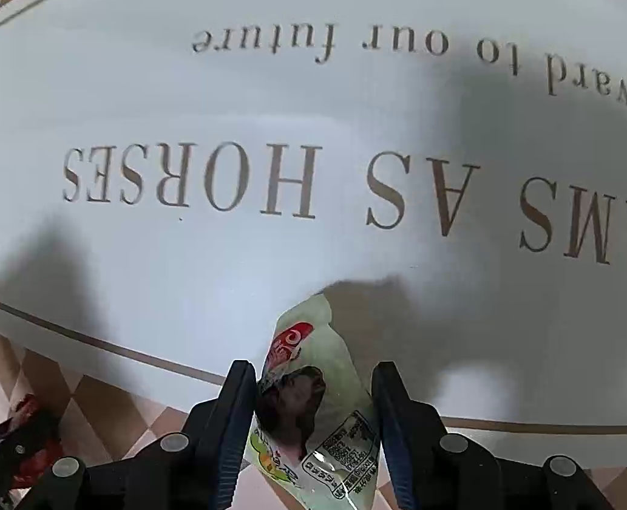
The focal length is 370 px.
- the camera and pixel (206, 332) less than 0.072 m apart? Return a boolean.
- false
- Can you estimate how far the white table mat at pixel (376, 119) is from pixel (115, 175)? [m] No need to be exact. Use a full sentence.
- distance from pixel (115, 175) to the white table mat at pixel (376, 119) is roughly 0.13 m
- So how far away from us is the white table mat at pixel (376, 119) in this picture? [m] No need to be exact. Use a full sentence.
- The estimated depth of the white table mat at pixel (376, 119) from the camera is 0.14 m.
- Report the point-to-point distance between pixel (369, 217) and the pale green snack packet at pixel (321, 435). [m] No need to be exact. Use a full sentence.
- The straight-line distance between pixel (369, 217) and the pale green snack packet at pixel (321, 435) is 0.08 m.
